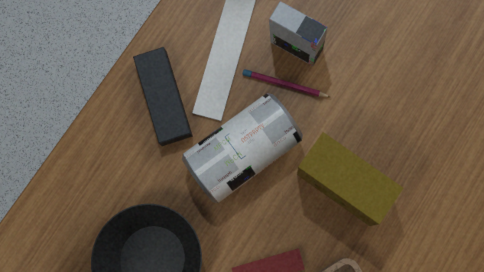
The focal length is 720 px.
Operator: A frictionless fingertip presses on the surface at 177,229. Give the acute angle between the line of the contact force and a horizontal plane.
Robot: 32 degrees
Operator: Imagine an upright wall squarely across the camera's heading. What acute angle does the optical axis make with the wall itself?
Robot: 9 degrees
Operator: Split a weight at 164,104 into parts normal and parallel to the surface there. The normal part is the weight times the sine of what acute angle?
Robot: 90 degrees
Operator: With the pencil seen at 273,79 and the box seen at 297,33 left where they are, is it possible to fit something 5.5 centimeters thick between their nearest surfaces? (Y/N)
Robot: N
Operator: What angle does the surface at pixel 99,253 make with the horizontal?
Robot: 59 degrees
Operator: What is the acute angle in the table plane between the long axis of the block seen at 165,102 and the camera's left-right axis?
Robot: 72 degrees
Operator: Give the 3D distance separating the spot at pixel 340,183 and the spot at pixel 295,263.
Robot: 11.7 centimeters
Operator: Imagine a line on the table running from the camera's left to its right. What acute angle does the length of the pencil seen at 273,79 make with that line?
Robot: 17 degrees
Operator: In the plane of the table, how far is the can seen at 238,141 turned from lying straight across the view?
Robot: 36 degrees
